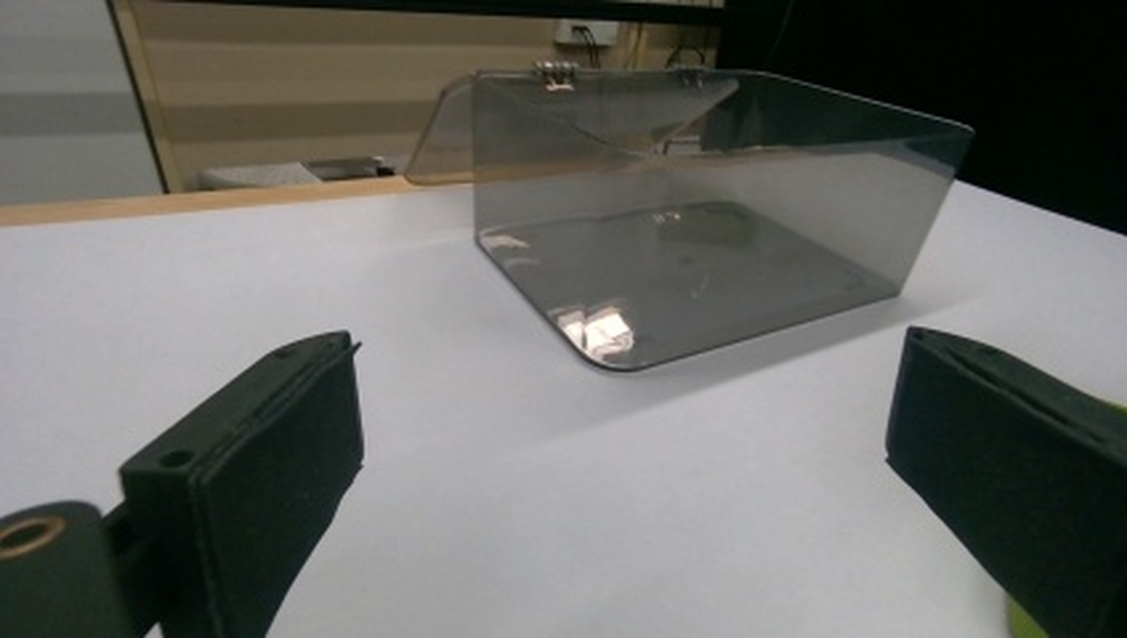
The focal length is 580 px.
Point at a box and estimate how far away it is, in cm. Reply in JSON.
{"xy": [705, 203], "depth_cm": 22.5}
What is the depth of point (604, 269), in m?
0.232
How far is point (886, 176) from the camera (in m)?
0.275
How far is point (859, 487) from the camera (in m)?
0.211
